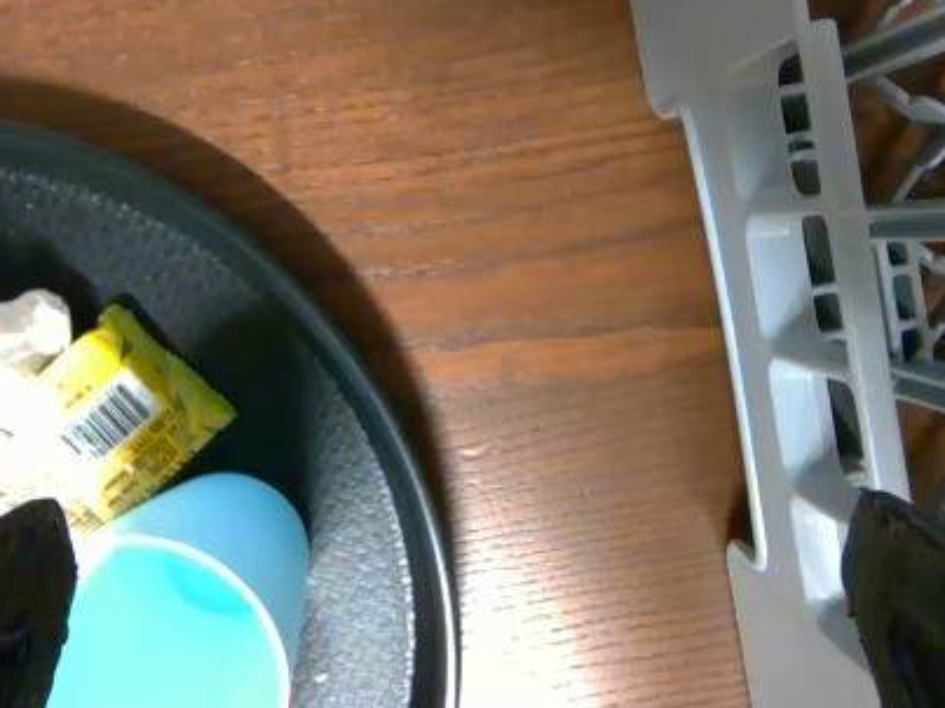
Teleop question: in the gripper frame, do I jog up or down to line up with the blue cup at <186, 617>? Shift down.
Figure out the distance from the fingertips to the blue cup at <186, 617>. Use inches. I estimate 7.9in.
